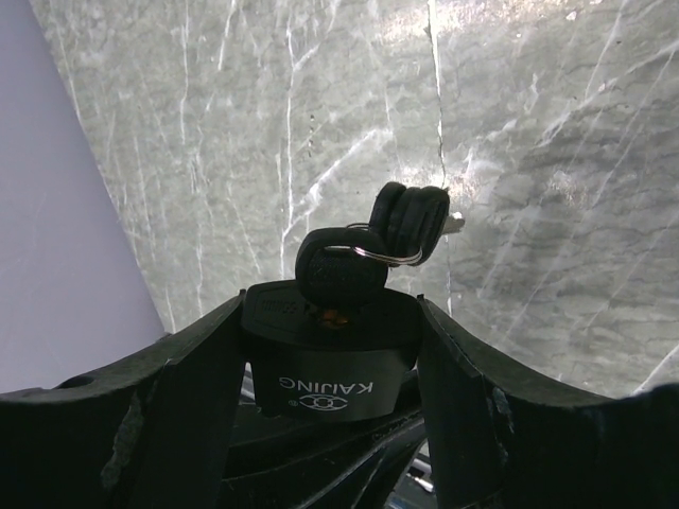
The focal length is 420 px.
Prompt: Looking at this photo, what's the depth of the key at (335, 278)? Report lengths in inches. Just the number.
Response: 4.7

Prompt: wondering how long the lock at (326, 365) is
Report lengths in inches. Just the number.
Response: 2.1

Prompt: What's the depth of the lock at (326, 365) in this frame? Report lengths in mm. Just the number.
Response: 120

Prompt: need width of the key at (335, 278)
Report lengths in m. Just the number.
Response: 0.027

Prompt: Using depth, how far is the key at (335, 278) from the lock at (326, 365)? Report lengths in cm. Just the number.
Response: 2.5

